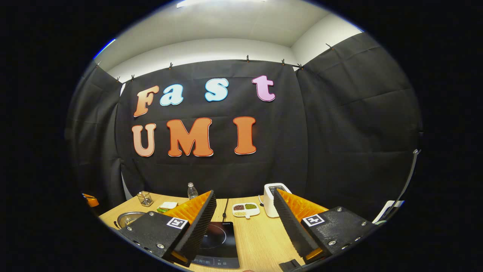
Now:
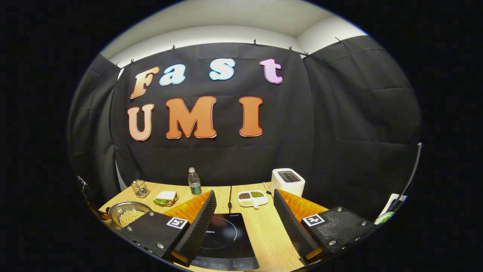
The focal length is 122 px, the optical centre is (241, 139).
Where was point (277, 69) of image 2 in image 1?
[269, 86]
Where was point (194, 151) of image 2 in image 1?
[194, 168]
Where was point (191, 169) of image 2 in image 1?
[190, 184]
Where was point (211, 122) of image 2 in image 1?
[208, 142]
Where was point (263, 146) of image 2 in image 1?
[257, 162]
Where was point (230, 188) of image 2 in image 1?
[226, 200]
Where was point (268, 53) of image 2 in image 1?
[260, 69]
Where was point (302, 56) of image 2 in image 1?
[294, 69]
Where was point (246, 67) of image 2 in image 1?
[239, 87]
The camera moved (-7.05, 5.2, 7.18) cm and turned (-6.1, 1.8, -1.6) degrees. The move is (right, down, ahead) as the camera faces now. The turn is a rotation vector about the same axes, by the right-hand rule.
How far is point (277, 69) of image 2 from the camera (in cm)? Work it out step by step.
In image 1: (269, 86)
Lens distortion: too large to triangulate
Depth by eye ≈ 86.1 cm
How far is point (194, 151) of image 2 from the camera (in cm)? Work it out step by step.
In image 1: (194, 168)
Lens distortion: too large to triangulate
Depth by eye ≈ 82.0 cm
